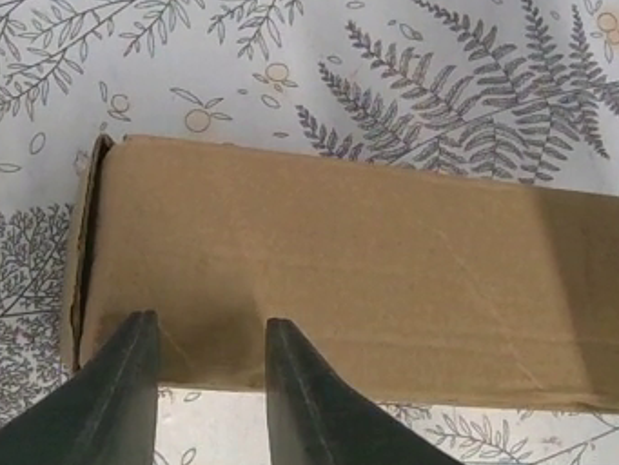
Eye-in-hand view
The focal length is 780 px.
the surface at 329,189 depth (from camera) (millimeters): 170
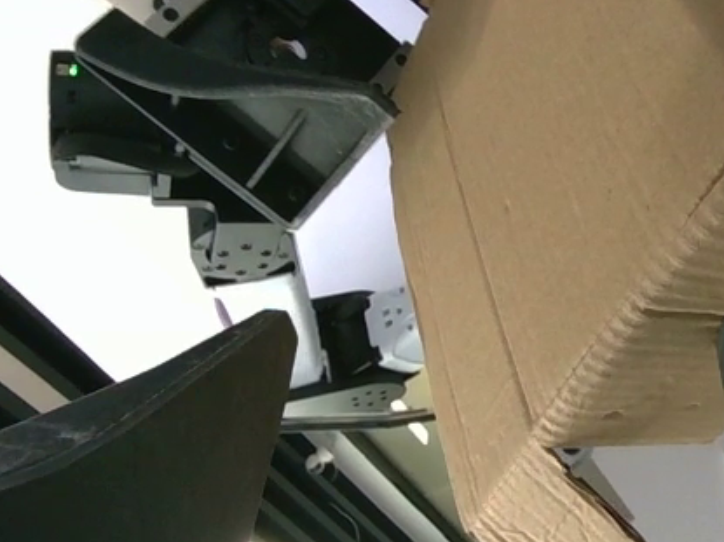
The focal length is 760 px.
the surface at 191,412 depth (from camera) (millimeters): 109
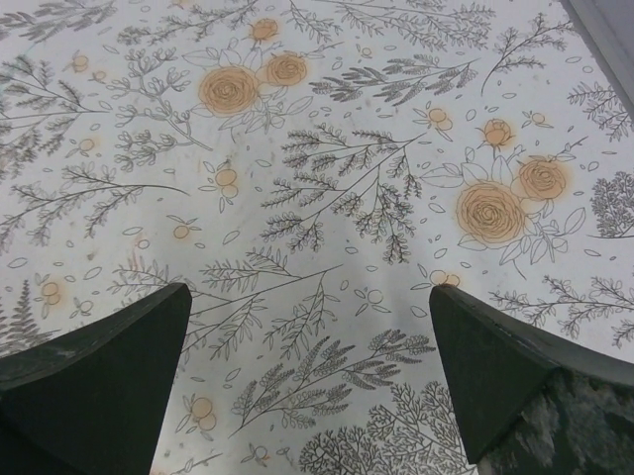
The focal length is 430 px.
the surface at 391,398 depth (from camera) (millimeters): 214
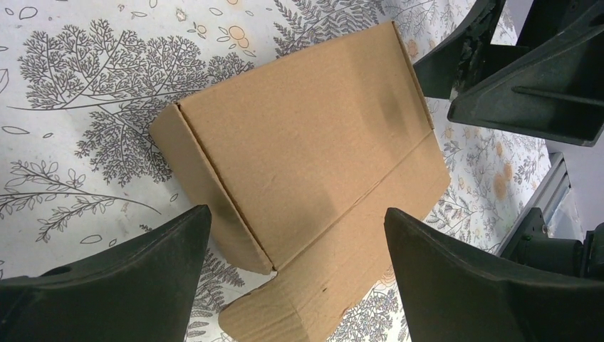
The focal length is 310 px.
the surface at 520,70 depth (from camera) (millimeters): 166
